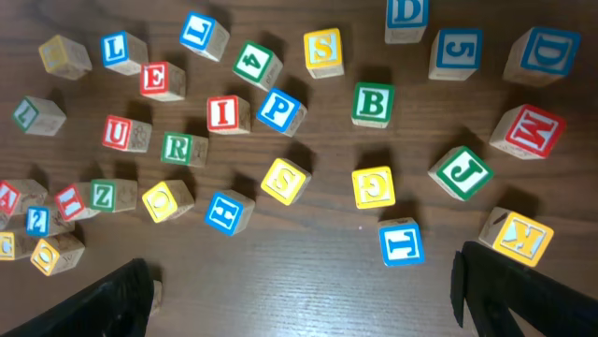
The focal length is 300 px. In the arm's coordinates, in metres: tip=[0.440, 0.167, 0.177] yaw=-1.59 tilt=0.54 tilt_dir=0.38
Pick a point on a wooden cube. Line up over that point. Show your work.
Wooden cube: pixel (516, 235)
Where the gripper would land: (343, 219)
Error right in the image ≈ 0.125 m
Error up in the image ≈ -0.005 m
Image right, in the arm's axes = (cos(yaw), sin(yaw)) = (cos(-1.59), sin(-1.59)) = (-0.019, -1.000)
Image up, in the arm's axes = (-sin(yaw), cos(yaw)) = (1.000, -0.019)
Move = error right * image right + error up * image up = 0.125 * (-0.019, -1.000) + (-0.005) * (1.000, -0.019) = (-0.007, -0.125) m
Target = tip + move = (0.440, 0.167) + (-0.007, -0.125) = (0.433, 0.042) m
Length of the move = sqrt((-0.007)^2 + (-0.125)^2) = 0.125 m
Already lined up (within 0.02 m)? 0.125 >= 0.02, so no
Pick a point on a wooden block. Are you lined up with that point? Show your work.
Wooden block: pixel (63, 52)
Where the gripper would land: (343, 219)
Error right in the image ≈ -0.283 m
Error up in the image ≈ 0.166 m
Image right, in the arm's axes = (cos(yaw), sin(yaw)) = (cos(-1.59), sin(-1.59)) = (-0.019, -1.000)
Image up, in the arm's axes = (-sin(yaw), cos(yaw)) = (1.000, -0.019)
Move = error right * image right + error up * image up = -0.283 * (-0.019, -1.000) + 0.166 * (1.000, -0.019) = (0.171, 0.280) m
Target = tip + move = (0.440, 0.167) + (0.171, 0.280) = (0.611, 0.447) m
Length of the move = sqrt(0.171^2 + 0.280^2) = 0.328 m
Lined up (within 0.02 m)? 0.328 >= 0.02, so no
